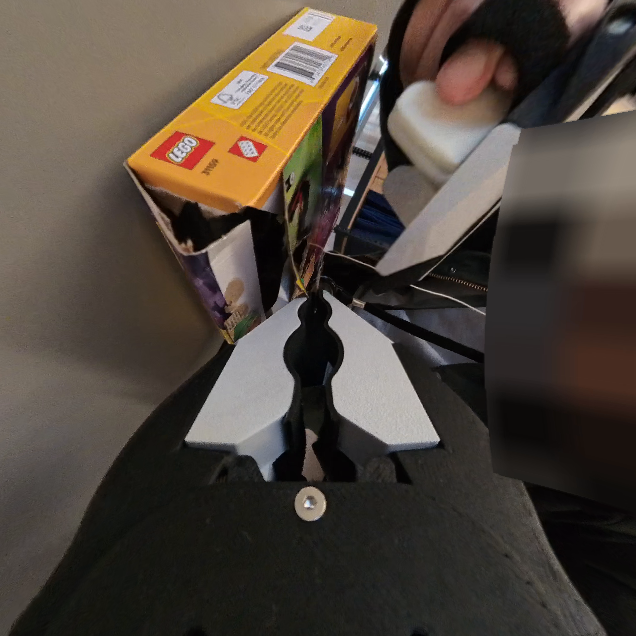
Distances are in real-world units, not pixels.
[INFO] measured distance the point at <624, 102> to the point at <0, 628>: 36.8cm
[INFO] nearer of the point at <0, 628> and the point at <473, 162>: the point at <473, 162>
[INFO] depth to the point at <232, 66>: 12.0cm
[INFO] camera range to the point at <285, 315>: 11.2cm
